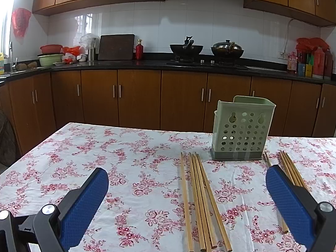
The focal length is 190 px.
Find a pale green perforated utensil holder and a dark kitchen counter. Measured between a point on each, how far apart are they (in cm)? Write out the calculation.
Pale green perforated utensil holder: at (242, 134), depth ≈ 41.0 cm
Dark kitchen counter: at (126, 65), depth ≈ 150.1 cm
Gap in the image plane ≈ 77.9 cm
Depth gap = 150.1 − 41.0 = 109.1 cm
Straight-line distance = √(gap in the image plane² + depth gap²) = √(77.9² + 109.1²) = 134.1 cm
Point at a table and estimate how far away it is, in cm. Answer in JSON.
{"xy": [126, 160], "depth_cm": 40.2}
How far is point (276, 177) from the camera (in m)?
0.099
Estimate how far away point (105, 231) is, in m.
0.210
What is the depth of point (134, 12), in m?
1.857
